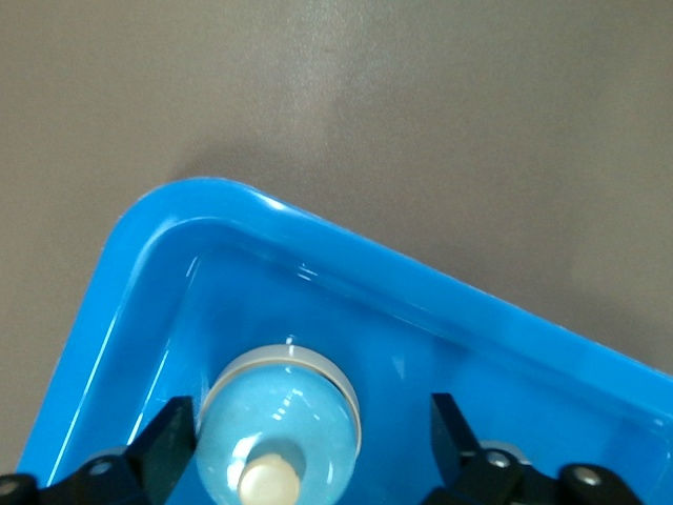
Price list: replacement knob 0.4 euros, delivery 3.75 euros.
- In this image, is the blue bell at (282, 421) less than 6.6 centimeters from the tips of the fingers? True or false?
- true
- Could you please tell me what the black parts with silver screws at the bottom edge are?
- They are the fingers of a gripper.
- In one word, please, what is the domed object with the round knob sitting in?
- Tray
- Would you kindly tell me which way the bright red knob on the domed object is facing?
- The knob on the domed object is actually cream, not bright red.
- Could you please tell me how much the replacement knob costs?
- The replacement knob costs 0.4 euros.
